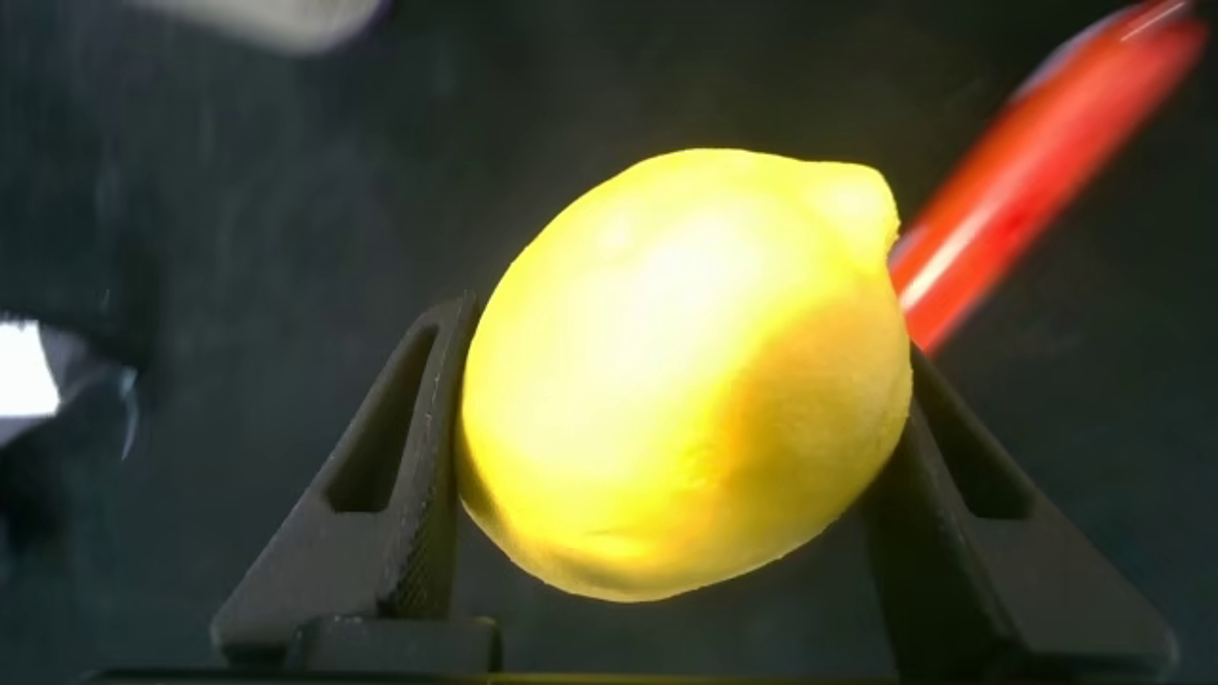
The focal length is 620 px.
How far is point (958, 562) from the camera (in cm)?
7.5
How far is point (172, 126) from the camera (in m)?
0.194
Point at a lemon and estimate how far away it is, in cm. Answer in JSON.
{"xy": [686, 371], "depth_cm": 7.1}
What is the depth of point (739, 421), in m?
0.072
